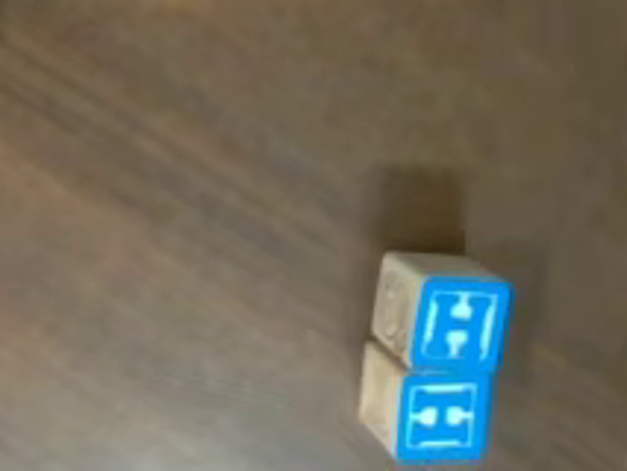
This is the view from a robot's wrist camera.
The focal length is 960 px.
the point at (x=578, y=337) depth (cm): 37
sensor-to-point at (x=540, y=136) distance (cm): 35
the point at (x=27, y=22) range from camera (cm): 28
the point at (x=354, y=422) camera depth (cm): 35
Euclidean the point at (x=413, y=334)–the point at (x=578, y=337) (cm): 8
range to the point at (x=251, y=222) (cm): 32
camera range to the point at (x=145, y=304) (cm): 32
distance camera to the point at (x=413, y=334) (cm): 32
